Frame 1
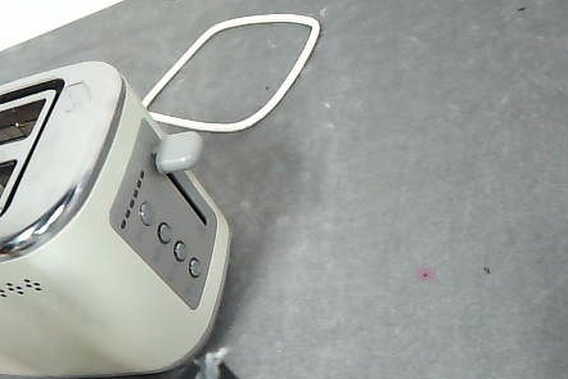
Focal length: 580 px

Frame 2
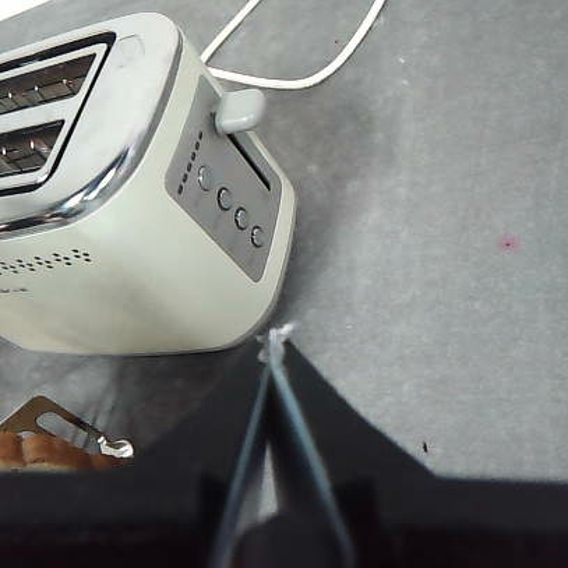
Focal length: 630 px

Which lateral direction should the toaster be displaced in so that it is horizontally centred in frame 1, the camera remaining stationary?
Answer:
Right
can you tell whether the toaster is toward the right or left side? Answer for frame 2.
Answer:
Left
